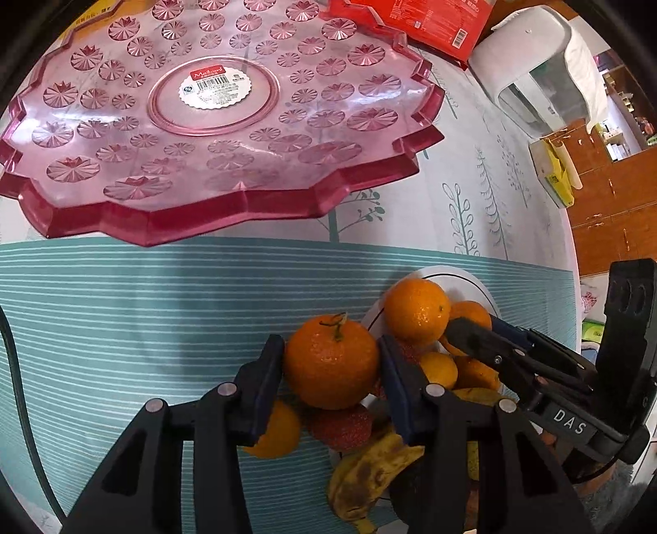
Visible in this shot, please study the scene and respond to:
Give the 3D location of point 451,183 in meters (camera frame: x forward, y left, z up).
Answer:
(0.204, -0.116, 0.089)

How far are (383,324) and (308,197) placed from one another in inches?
4.25

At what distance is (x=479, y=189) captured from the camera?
225 millimetres

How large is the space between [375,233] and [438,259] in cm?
6.0

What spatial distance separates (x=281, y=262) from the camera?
0.135 meters

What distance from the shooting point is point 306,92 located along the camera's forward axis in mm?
147

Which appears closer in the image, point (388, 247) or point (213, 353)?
point (213, 353)

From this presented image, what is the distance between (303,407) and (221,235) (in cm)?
10.0

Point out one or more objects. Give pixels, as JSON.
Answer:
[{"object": "yellow box", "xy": [554, 173]}, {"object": "white appliance", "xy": [541, 69]}]

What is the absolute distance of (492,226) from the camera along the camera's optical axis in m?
0.223

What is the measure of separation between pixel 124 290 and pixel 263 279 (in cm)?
7.8

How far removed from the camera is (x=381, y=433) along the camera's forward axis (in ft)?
0.386

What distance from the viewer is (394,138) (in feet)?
0.312

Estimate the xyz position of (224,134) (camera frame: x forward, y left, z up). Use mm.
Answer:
(128, 63, 89)

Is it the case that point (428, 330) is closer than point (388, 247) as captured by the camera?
Yes

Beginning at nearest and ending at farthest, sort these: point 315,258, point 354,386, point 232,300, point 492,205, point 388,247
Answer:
1. point 354,386
2. point 232,300
3. point 315,258
4. point 388,247
5. point 492,205

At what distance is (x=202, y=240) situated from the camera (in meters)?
0.121

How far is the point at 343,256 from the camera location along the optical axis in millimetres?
149
